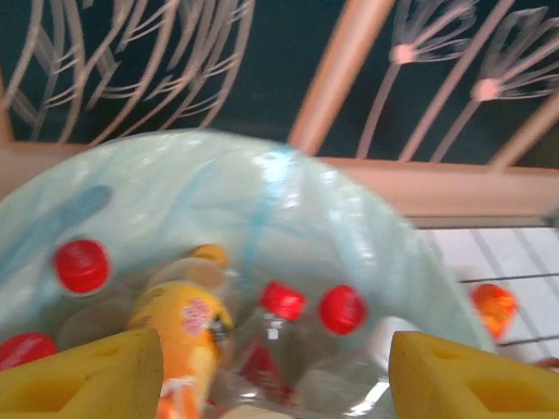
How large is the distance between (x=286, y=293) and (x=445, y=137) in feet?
1.352

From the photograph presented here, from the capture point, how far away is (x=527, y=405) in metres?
0.071

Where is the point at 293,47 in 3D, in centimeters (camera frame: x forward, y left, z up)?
(42.7, -1.4, 16.3)

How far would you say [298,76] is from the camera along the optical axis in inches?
18.07

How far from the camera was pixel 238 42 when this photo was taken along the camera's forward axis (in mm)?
410

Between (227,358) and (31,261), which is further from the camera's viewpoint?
(227,358)

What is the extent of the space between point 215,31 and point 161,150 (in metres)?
0.191

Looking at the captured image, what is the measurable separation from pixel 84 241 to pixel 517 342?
0.613 m

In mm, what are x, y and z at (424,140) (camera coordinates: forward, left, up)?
(595, -200, 95)

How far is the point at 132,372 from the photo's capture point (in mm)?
77

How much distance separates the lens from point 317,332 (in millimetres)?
295

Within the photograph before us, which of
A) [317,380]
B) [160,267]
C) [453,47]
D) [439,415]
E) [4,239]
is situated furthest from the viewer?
[453,47]

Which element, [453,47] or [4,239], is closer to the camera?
[4,239]

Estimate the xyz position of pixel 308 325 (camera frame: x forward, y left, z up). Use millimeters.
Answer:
(298, -20, -80)

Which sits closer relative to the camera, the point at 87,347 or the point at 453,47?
the point at 87,347

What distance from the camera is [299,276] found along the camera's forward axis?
1.002ft

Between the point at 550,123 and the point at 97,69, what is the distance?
613mm

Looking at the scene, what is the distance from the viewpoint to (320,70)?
45.8cm

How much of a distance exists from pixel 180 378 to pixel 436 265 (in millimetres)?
154

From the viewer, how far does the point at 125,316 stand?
0.941 feet

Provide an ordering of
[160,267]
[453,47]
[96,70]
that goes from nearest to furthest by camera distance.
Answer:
[160,267], [96,70], [453,47]

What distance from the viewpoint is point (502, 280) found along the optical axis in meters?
0.697

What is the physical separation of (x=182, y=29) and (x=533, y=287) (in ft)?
2.170
